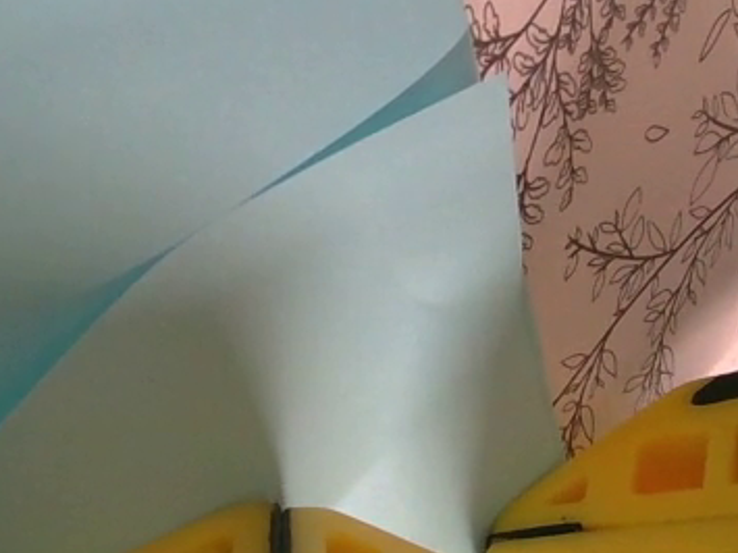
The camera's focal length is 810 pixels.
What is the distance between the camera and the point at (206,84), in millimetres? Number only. 73
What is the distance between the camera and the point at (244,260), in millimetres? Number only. 81
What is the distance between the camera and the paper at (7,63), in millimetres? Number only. 61
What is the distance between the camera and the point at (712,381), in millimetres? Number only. 123
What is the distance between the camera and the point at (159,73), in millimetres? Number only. 70
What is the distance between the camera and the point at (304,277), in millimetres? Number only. 86
